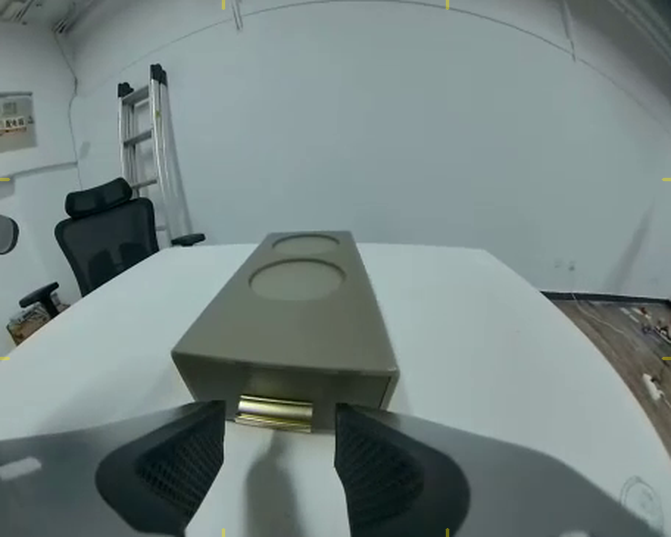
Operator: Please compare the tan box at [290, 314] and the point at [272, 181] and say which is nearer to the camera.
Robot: the tan box at [290, 314]
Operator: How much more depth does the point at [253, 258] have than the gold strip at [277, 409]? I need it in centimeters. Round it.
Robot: 12 centimeters
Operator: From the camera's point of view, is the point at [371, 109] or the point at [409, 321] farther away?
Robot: the point at [371, 109]
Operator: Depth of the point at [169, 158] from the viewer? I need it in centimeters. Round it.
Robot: 136 centimeters
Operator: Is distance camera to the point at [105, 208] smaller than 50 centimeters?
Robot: no
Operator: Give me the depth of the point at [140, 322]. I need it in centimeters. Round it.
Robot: 21 centimeters
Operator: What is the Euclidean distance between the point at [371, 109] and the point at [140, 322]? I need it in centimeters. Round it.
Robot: 166 centimeters
